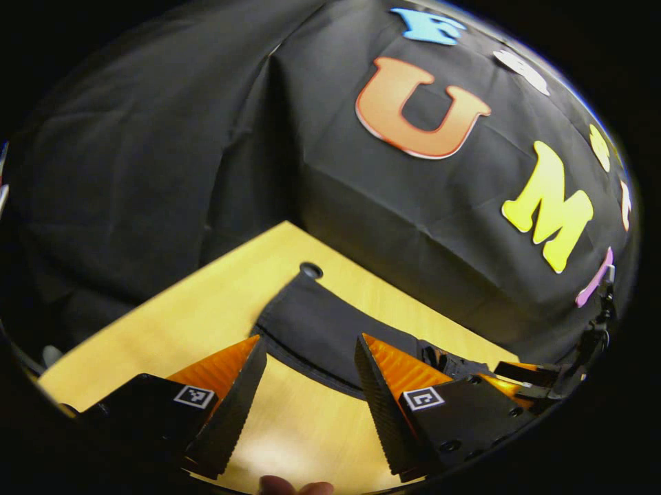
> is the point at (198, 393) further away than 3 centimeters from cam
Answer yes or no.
yes
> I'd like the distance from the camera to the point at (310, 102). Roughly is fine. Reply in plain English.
From where the picture was taken, the point at (310, 102) is about 42 centimeters away.
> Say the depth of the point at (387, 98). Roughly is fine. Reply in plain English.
From where the picture was taken, the point at (387, 98) is about 40 centimeters away.
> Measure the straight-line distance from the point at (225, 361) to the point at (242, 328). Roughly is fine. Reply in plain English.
As the crow flies, the point at (225, 361) to the point at (242, 328) is 17 centimeters.
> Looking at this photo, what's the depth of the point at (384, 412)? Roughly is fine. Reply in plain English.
The point at (384, 412) appears at a camera distance of 7 centimeters.
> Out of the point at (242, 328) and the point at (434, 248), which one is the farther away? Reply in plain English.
Between the point at (242, 328) and the point at (434, 248), the greater distance from the camera belongs to the point at (434, 248).
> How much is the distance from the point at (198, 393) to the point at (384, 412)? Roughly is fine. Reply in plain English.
The estimated distance from the point at (384, 412) to the point at (198, 393) is 8 centimeters.
